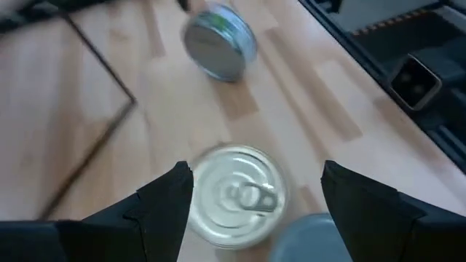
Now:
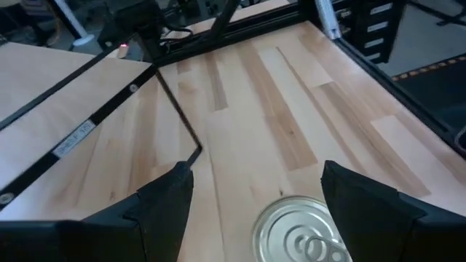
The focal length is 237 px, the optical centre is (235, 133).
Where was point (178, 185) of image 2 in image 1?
on the gripper
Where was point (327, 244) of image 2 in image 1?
[259, 190]
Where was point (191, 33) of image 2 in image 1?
out of view
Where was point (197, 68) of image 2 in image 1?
[131, 12]
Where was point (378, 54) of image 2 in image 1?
[330, 3]
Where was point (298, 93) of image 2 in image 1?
hidden
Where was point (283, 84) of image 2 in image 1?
hidden
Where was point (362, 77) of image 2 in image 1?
[309, 23]
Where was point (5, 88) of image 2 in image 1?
out of view
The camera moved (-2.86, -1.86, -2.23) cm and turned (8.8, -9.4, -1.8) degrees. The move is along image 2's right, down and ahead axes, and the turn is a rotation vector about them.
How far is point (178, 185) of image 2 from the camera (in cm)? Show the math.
Match in image 1: it moves with the camera, so can't triangulate
Depth ≈ 8.4 cm
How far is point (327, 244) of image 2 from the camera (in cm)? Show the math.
Match in image 1: (259, 190)
Lens distortion: small
With the camera's turn undone = (259, 190) rotated by (-8.8, 9.4, 1.8) degrees = (299, 234)
Parallax in x = 299 - 327 = -28 px
Pixels from centre = 299 - 235 = 64 px
Depth = (focal length × move right - pixels from centre × move ahead) / parallax = (237 × (-2.86) - 64 × (-2.23)) / (-28) = (-677.82 - (-142.72)) / (-28) = -535.1 / (-28) = 19.1 cm
